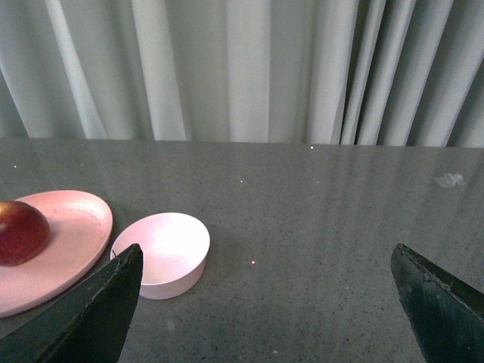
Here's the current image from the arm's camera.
**Question:** Is the bowl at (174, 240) left or right of the robot hand?
A) left
B) right
**Answer:** A) left

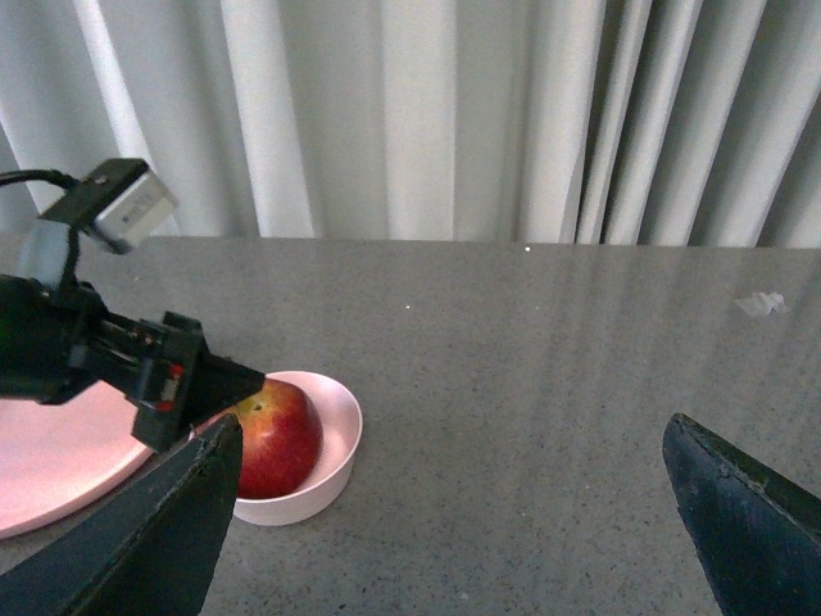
**Question:** Is the apple left or right of the robot hand?
A) left
B) right
**Answer:** A) left

